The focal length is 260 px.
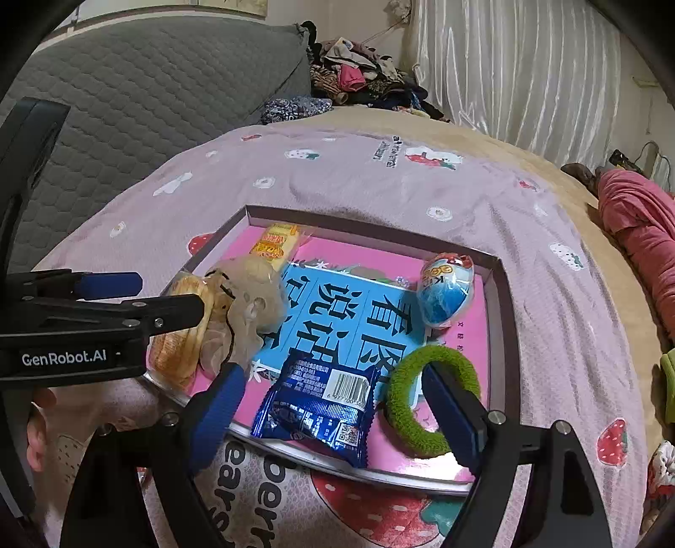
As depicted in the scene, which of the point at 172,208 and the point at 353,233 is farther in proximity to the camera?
the point at 172,208

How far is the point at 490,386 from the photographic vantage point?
17.3 centimetres

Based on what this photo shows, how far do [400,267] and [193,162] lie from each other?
20.81 inches

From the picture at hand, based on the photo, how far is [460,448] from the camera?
0.069m

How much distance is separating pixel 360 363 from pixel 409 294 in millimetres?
86

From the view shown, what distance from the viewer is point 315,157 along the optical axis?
1.512 ft

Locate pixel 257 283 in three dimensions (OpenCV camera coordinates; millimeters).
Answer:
(-54, -7, 177)

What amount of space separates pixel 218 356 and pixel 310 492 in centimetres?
11.2

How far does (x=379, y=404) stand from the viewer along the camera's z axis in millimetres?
171

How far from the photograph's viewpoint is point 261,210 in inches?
11.58

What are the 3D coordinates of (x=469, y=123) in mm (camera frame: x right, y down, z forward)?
(1119, -1426, 1590)

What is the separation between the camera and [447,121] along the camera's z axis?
1490mm

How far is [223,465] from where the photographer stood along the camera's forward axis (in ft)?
0.458

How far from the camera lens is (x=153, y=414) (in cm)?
15.5

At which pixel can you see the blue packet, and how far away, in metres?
(319, 406), 0.146 metres

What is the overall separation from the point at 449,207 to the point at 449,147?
482mm

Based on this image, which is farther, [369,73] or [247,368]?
[369,73]

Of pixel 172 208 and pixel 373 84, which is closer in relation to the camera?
pixel 172 208
